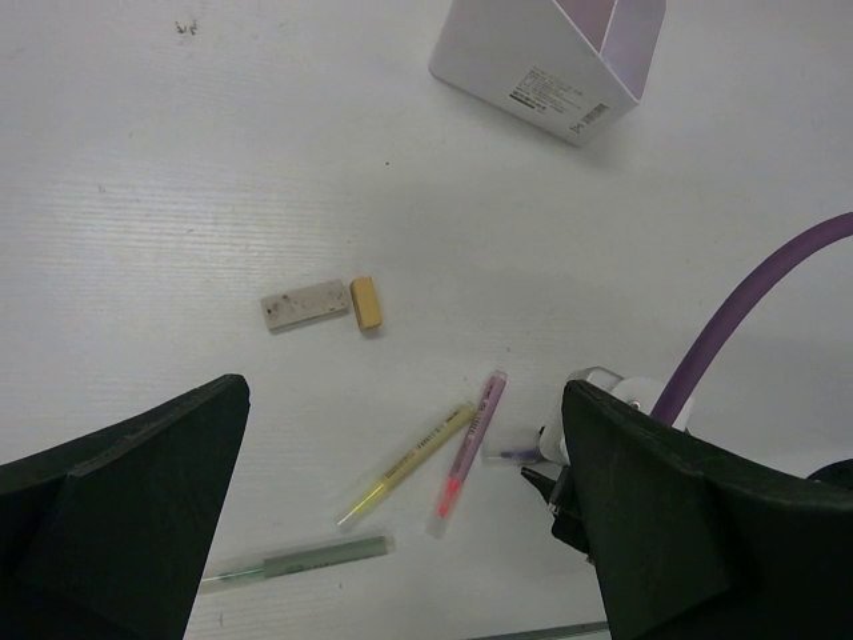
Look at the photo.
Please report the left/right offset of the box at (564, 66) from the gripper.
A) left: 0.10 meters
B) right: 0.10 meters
B

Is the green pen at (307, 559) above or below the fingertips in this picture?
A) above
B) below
B

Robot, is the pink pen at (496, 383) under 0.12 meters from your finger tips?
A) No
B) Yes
A

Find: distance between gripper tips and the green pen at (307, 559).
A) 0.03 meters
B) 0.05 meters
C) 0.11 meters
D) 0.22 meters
D

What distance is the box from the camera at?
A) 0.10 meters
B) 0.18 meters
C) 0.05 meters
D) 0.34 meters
D

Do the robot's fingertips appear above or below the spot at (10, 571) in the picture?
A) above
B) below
A

